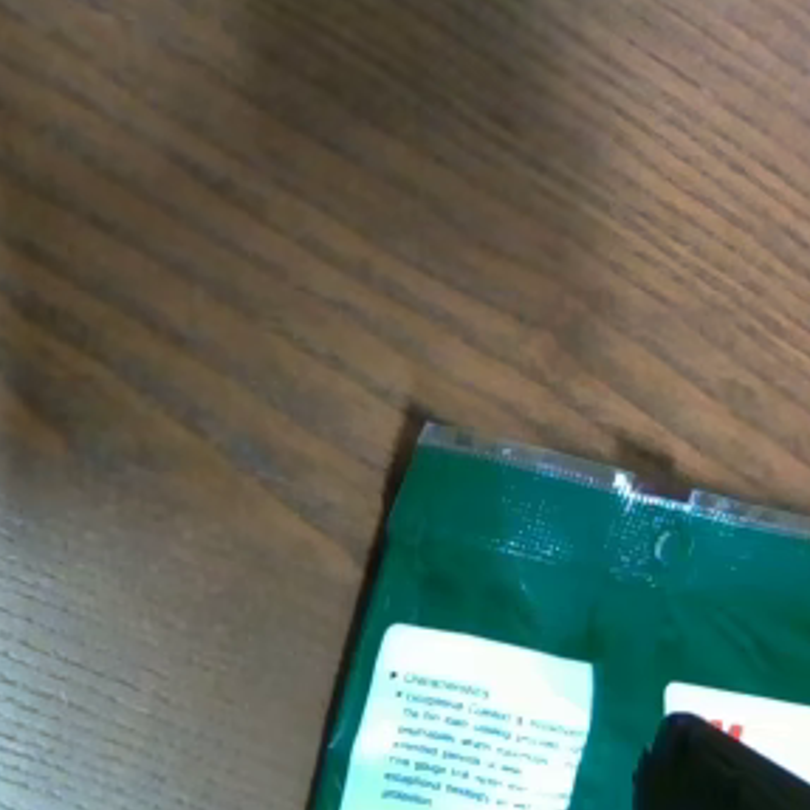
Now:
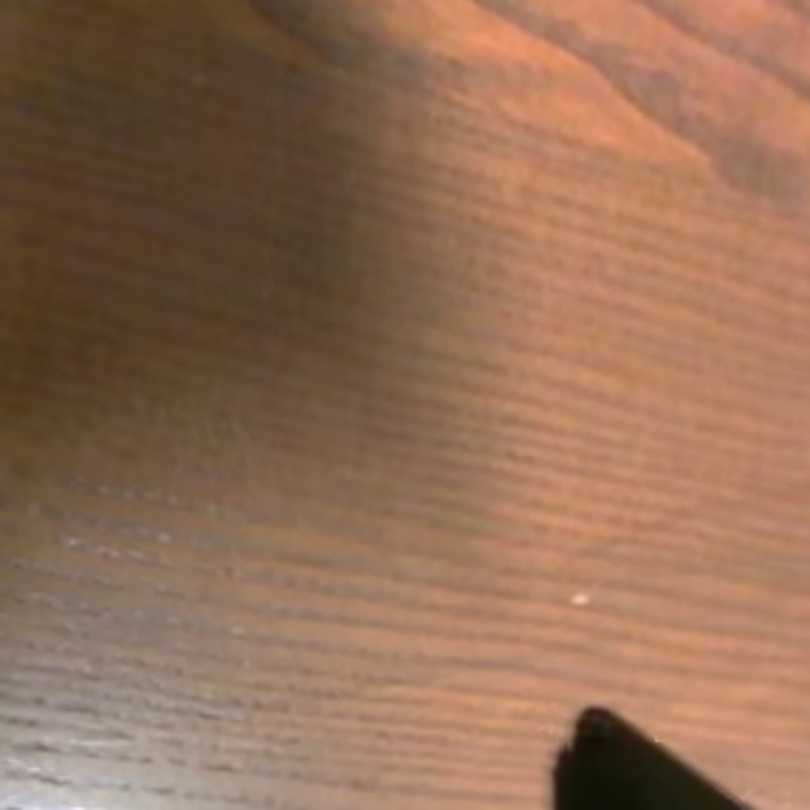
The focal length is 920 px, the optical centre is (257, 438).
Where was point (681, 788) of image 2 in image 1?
on the gripper
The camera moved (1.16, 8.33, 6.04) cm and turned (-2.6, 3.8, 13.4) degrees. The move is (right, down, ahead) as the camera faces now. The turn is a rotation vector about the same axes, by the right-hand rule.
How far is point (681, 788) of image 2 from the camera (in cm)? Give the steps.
Same point in image 1: it moves with the camera, so can't triangulate
Estimated depth ≈ 7.5 cm
